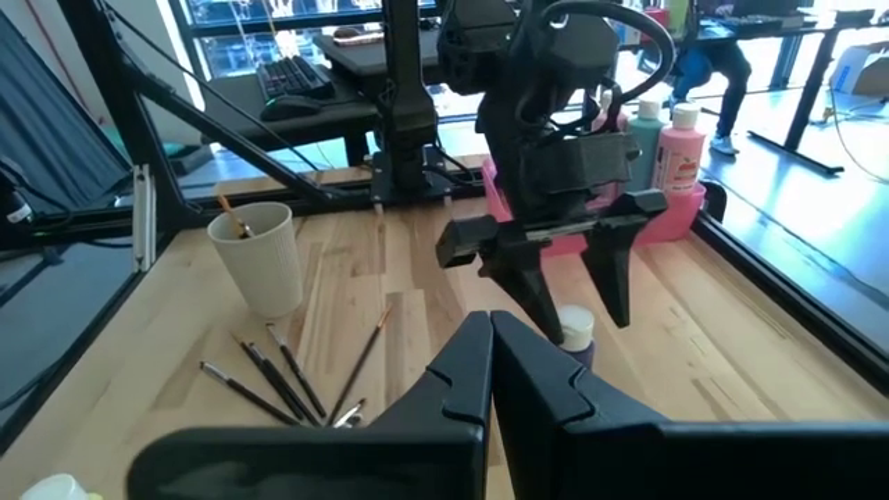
Prompt: Would a 4 centimetres slot accommodate the cup seen at 260,257 widthwise?
Response: No

Prompt: Before I go further, how long is the cup seen at 260,257 (centimeters)? Leave out the unit.
Response: 12.4

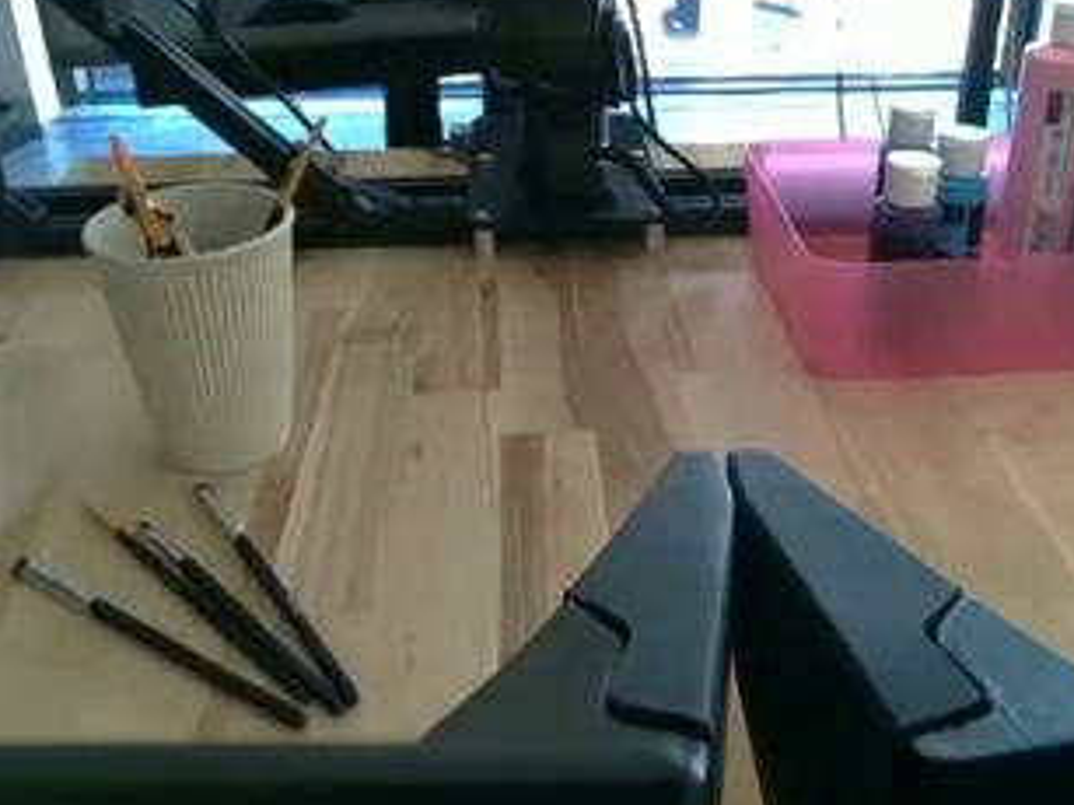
Prompt: Would a 3 centimetres slot accommodate the white ribbed cup seen at 204,302 widthwise?
Response: No

Prompt: Before I go further, how long is the white ribbed cup seen at 204,302 (centimeters)? Leave out the unit.
Response: 12.3

